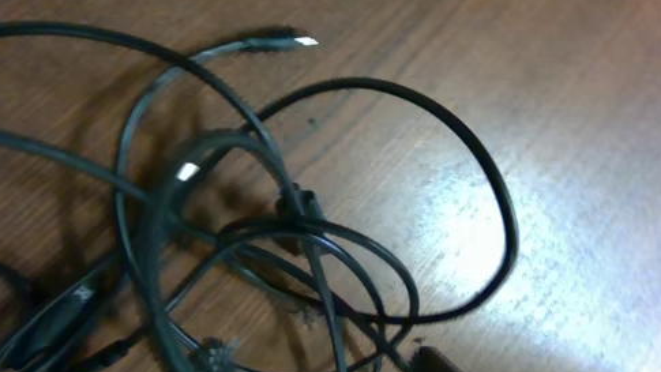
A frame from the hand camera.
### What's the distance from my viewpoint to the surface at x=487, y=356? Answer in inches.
Around 8.2 in.

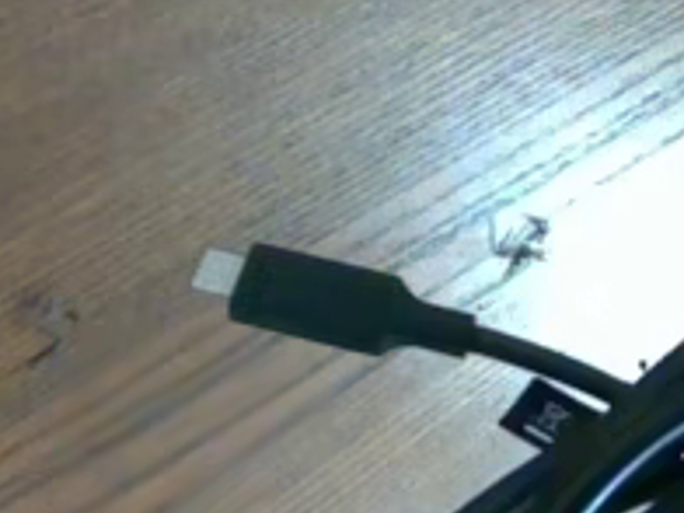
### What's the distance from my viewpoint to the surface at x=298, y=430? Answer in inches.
Around 10.8 in.

